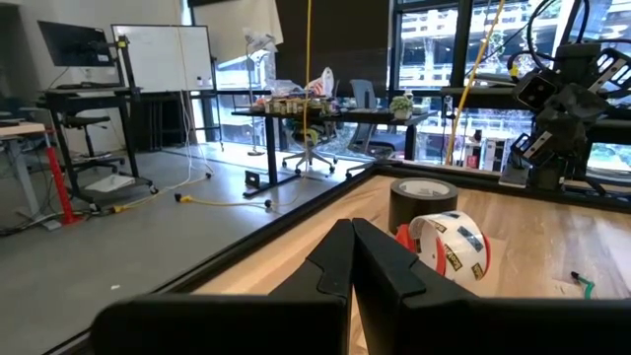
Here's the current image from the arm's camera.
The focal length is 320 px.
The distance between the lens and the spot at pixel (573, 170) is 67cm.
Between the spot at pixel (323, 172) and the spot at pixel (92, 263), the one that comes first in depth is the spot at pixel (92, 263).
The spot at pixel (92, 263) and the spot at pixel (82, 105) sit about 142cm from each other.
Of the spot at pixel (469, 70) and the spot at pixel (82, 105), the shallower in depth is the spot at pixel (469, 70).
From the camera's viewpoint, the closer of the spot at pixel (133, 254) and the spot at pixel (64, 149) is the spot at pixel (133, 254).
